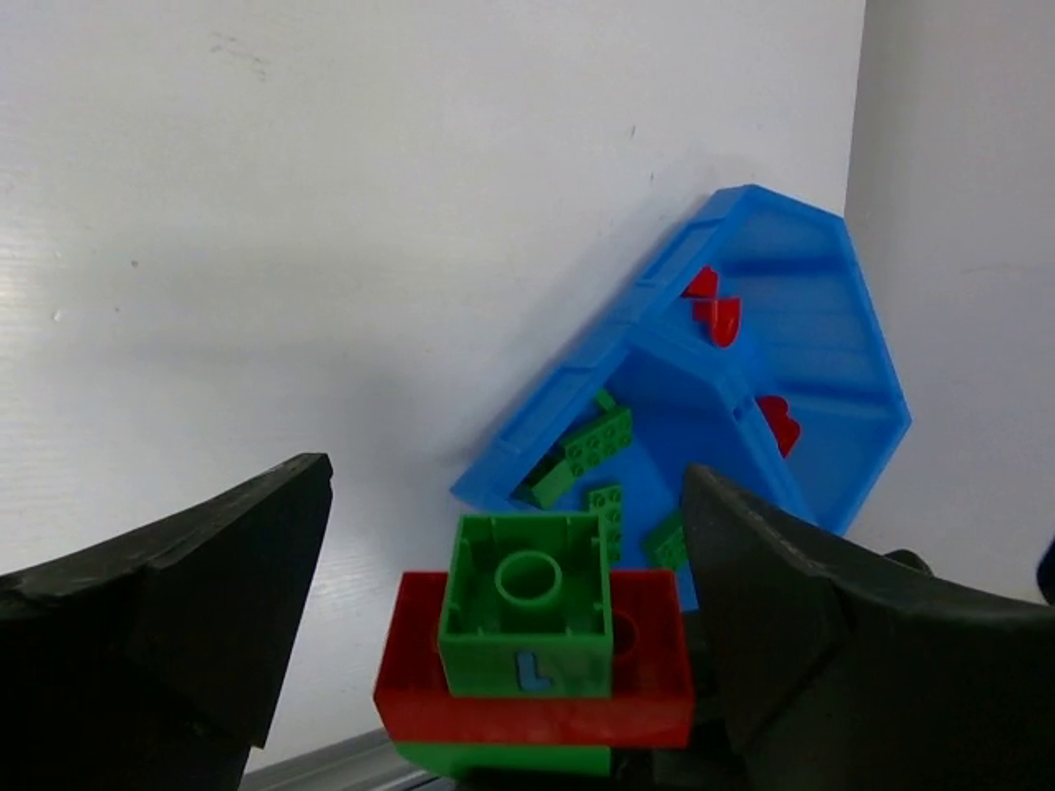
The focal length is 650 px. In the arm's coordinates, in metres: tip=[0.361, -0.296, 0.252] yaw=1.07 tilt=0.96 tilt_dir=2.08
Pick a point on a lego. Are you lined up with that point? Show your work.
Lego: at (647, 712)
Where the gripper would land if it went straight down: (246, 392)
Offset right in the picture ~ 0.007 m
Offset up in the picture ~ -0.042 m
Picture right, in the arm's axes = (cos(yaw), sin(yaw)) = (cos(1.07), sin(1.07)) = (0.480, 0.877)
Picture up, in the arm's axes = (-sin(yaw), cos(yaw)) = (-0.877, 0.480)
Move = offset right * picture right + offset up * picture up = 0.007 * (0.480, 0.877) + (-0.042) * (-0.877, 0.480) = (0.040, -0.014) m
Goal = tip + move = (0.361, -0.296) + (0.040, -0.014) = (0.401, -0.310) m
Length of the move = sqrt(0.040**2 + (-0.014)**2) = 0.042 m
Lined up (within 0.02 m)? 0.042 >= 0.02, so no
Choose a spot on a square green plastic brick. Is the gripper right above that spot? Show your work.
Square green plastic brick: at (525, 622)
Where the gripper would land if it went straight down: (246, 392)
Offset right in the picture ~ -0.014 m (as if seen from straight overhead; perspective puts the point's pixel right of the landing spot)
Offset up in the picture ~ -0.022 m
Picture right, in the arm's axes = (cos(yaw), sin(yaw)) = (cos(1.07), sin(1.07)) = (0.480, 0.877)
Picture up, in the arm's axes = (-sin(yaw), cos(yaw)) = (-0.877, 0.480)
Move = offset right * picture right + offset up * picture up = -0.014 * (0.480, 0.877) + (-0.022) * (-0.877, 0.480) = (0.013, -0.023) m
Goal = tip + move = (0.361, -0.296) + (0.013, -0.023) = (0.374, -0.319) m
Length of the move = sqrt(0.013**2 + (-0.023)**2) = 0.026 m
Lined up (within 0.02 m)? 0.026 >= 0.02, so no
